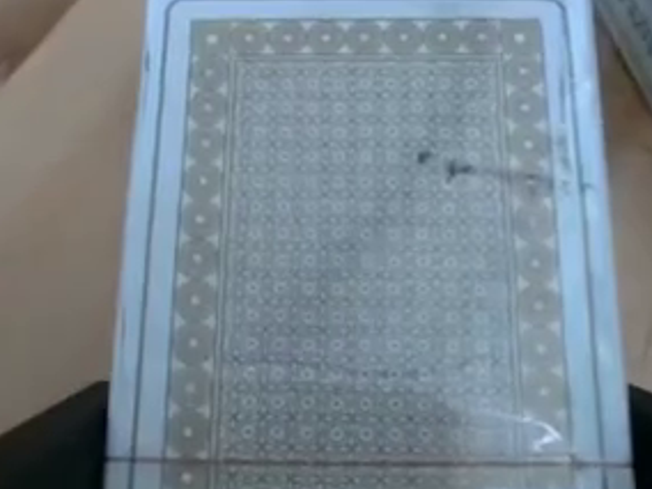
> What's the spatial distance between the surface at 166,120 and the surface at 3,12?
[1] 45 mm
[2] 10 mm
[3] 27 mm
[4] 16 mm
1
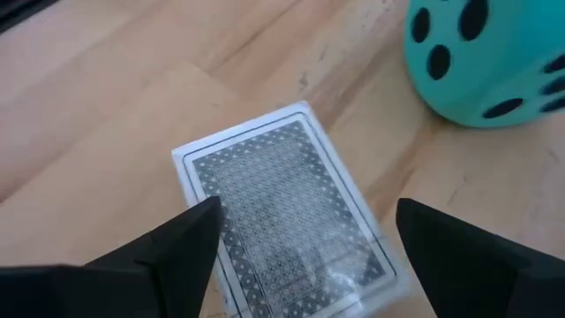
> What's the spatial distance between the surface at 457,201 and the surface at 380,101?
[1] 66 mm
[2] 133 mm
1
